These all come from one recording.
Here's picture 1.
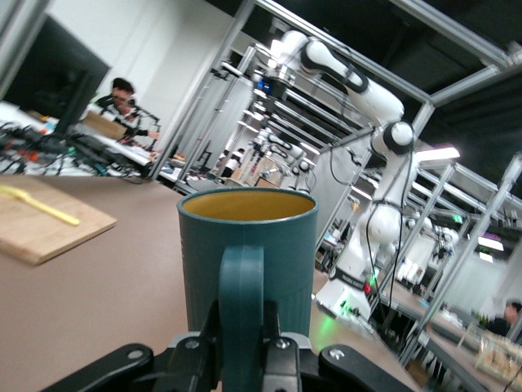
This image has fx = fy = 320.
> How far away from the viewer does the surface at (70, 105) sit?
Approximately 118.8 cm.
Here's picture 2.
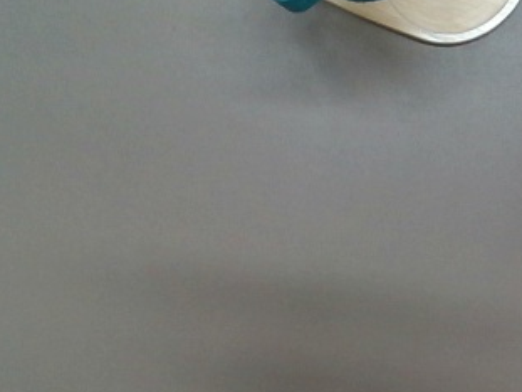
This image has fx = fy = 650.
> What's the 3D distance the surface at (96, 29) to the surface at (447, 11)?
Estimated: 30.0 cm.
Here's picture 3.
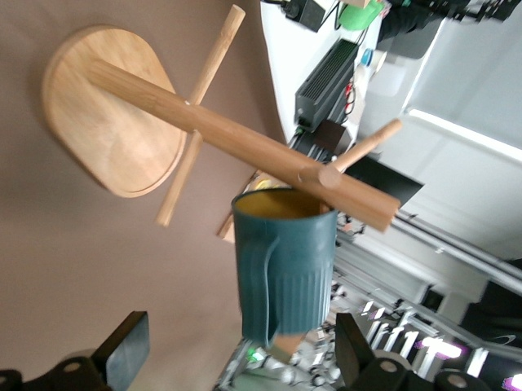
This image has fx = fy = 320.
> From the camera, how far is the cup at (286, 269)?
Close to 20.2 cm.
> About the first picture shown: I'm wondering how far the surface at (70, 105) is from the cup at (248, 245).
132.6 cm or so.
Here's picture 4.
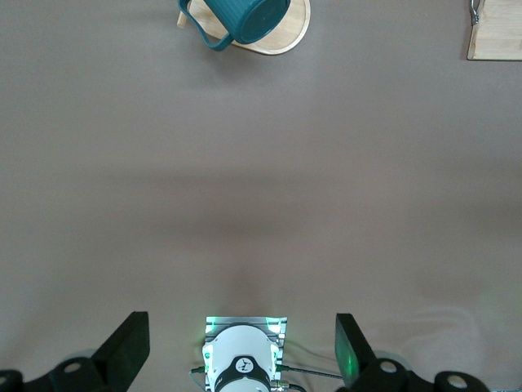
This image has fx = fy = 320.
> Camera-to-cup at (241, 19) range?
31.6 cm or so.
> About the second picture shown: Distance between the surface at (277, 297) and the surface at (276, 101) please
Looks like 17.5 cm.
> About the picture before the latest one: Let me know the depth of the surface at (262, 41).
Close to 52.2 cm.
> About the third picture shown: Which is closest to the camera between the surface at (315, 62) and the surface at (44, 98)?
Looks like the surface at (44, 98).
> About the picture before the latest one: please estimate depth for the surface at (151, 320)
I'd say 66.0 cm.
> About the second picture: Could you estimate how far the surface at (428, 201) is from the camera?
Maybe 56.7 cm.
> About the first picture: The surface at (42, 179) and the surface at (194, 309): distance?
Looks like 88.1 cm.
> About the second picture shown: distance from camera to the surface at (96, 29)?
Looks like 60.7 cm.
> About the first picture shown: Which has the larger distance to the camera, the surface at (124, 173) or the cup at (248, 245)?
The surface at (124, 173) lies farther out.
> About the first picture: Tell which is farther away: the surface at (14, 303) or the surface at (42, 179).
The surface at (42, 179) sits farther back.
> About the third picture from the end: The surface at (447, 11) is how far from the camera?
It's 54.3 cm away.
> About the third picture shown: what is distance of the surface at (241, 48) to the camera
48.1 cm from the camera.
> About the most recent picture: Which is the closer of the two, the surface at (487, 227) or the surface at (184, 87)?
Pretty sure it's the surface at (184, 87).
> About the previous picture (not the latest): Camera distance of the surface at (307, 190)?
21.6 cm from the camera.
